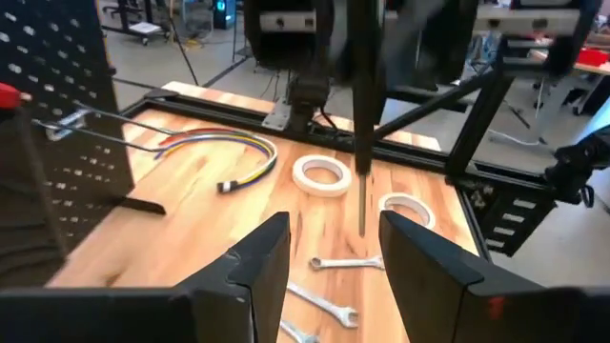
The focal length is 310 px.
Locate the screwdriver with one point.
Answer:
[362,106]

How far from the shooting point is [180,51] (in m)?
3.805

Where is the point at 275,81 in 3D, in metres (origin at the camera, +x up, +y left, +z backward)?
(1.058, 0.360, -3.510)

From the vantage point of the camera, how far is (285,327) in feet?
1.164

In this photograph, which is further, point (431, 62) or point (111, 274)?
point (111, 274)

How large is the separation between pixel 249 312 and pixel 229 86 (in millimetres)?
3388

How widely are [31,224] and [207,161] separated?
0.396 m

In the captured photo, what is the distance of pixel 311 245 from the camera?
1.529 feet

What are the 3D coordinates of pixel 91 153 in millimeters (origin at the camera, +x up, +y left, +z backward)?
(25, 261, -368)

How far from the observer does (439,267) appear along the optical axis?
6.6 centimetres

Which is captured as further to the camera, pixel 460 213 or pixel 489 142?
pixel 489 142

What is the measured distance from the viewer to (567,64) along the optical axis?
0.156 m

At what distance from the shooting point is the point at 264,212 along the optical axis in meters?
0.507

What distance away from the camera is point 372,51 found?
4.84 inches

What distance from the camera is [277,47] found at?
7.81 inches

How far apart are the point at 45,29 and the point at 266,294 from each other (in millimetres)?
352

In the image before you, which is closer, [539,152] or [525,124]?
[539,152]

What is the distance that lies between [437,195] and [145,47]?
415.9 centimetres
